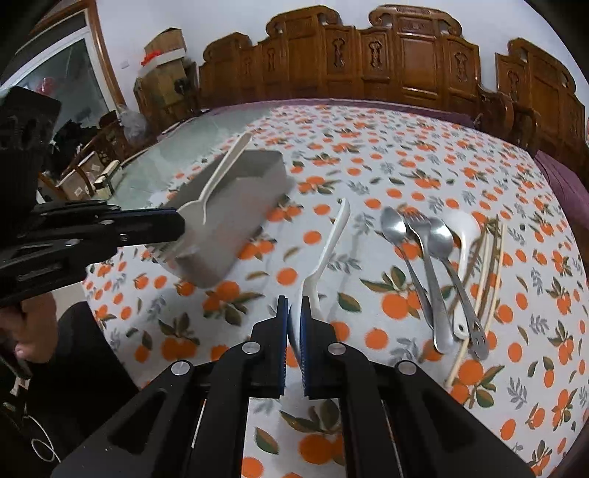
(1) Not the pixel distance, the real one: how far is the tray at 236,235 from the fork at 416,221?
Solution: 21 cm
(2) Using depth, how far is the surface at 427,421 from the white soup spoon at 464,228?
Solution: 23 cm
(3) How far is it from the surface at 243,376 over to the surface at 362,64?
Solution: 143 cm
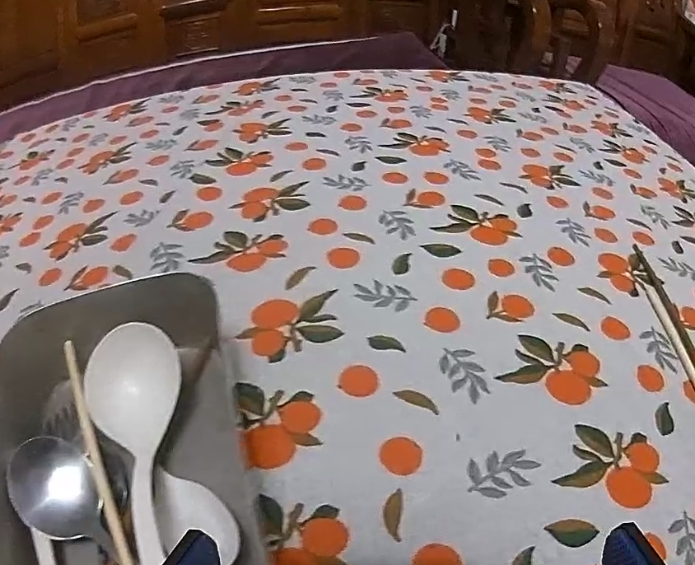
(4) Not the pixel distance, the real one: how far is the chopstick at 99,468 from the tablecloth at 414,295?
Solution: 21 cm
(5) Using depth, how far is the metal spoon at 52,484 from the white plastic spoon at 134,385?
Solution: 6 cm
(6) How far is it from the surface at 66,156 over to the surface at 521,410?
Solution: 52 cm
